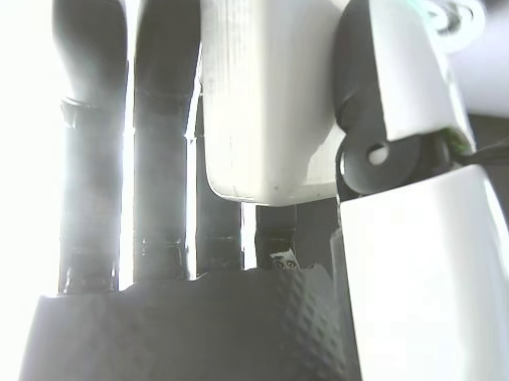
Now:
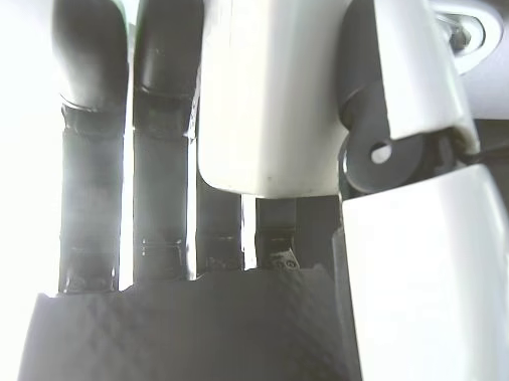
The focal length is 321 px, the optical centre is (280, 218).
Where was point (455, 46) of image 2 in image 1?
[454, 26]
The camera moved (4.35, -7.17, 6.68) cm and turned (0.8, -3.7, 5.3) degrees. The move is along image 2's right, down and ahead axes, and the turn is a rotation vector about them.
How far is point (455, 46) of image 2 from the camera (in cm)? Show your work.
Match in image 1: (454, 26)
Lens distortion: too large to triangulate
Estimated depth ≈ 21.6 cm
